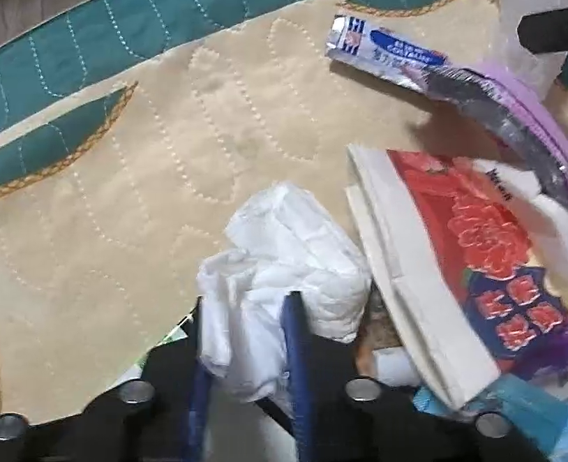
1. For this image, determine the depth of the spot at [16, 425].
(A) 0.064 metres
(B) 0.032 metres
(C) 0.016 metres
A
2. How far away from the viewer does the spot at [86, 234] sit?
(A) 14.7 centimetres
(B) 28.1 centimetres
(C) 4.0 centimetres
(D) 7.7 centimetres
A
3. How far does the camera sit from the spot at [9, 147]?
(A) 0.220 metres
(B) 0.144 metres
B
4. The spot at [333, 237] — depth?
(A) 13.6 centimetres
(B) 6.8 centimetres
A
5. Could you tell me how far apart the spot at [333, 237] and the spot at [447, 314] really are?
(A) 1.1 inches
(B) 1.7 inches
B
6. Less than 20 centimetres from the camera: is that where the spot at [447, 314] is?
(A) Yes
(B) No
A
